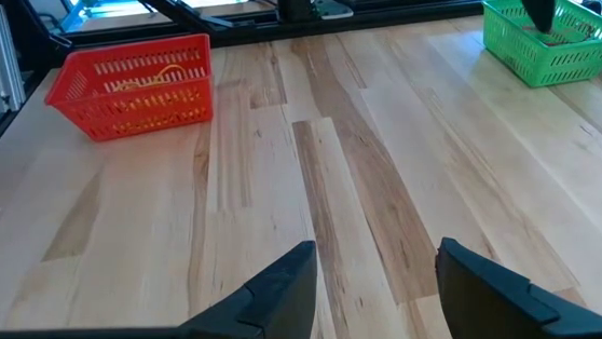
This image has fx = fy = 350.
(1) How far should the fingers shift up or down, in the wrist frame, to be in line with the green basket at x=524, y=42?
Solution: 3.1 in up in the wrist view.
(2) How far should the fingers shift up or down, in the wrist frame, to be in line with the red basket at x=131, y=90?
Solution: 1.3 in up in the wrist view.
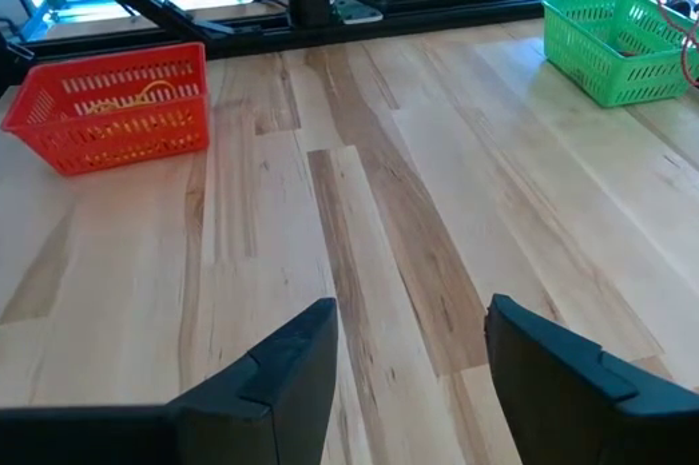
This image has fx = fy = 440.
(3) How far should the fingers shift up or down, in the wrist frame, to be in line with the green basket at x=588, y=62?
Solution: 2.8 in up in the wrist view.
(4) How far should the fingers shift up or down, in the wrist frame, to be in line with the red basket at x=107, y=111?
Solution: 1.3 in up in the wrist view.
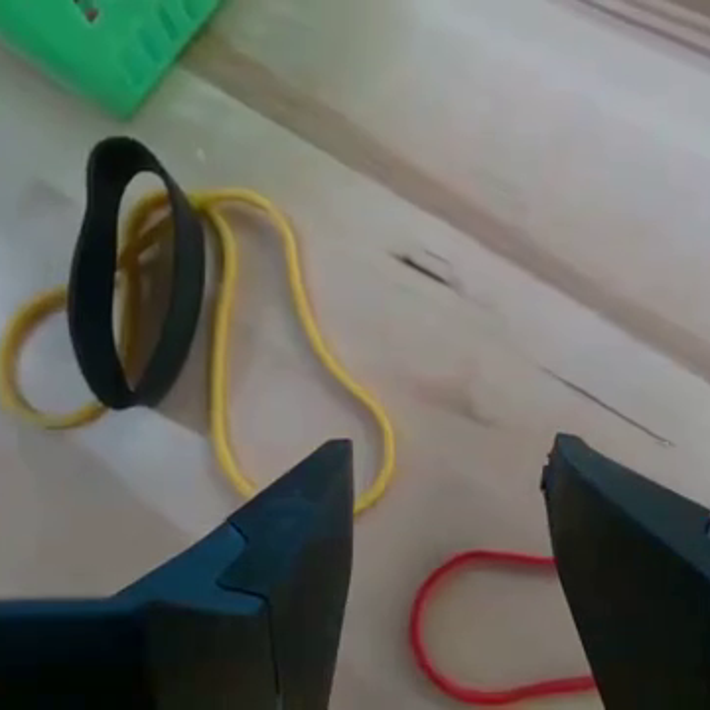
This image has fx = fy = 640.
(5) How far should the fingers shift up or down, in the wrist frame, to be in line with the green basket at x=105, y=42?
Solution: 2.8 in up in the wrist view.
